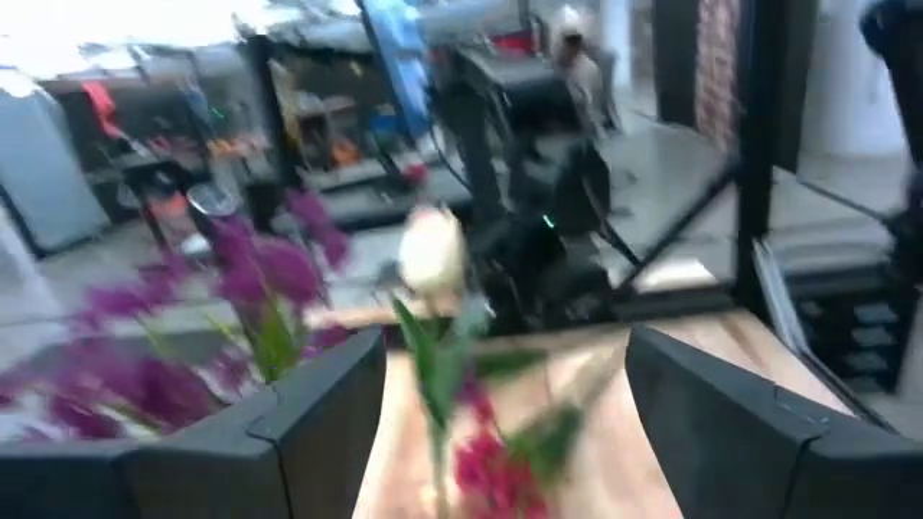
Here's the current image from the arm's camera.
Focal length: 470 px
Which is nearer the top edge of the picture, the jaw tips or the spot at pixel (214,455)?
the jaw tips

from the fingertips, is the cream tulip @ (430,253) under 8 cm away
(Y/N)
N

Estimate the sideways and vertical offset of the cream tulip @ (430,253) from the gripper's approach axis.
3.0 cm left / 2.8 cm down

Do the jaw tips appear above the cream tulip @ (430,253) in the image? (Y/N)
N

